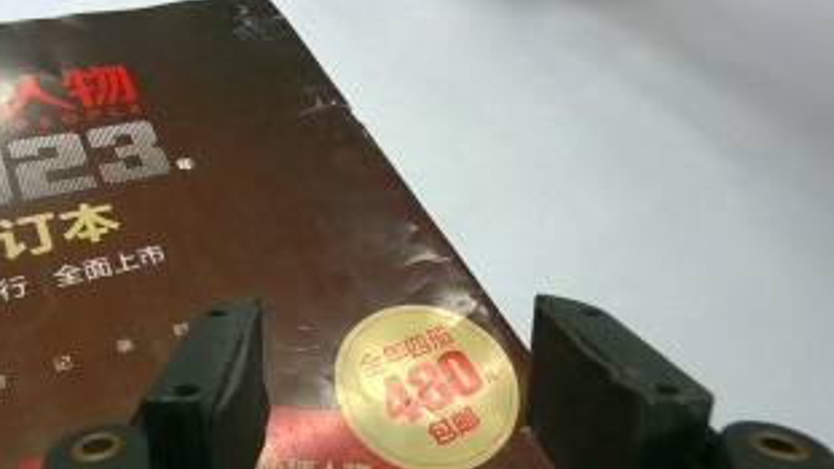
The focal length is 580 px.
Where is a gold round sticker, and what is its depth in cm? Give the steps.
Pixel: (427, 395)
Endpoints: (360, 322), (493, 455)
Span in pixels = sqrt((493 - 360)^2 + (455 - 322)^2) = 188 px
Real span ≈ 4.3 cm
Distance from the camera = focal length * real span / span in pixels = 580 * 4.3 / 188 = 13.3 cm
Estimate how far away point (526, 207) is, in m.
0.188
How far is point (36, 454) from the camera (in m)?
0.112
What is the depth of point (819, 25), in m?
0.336
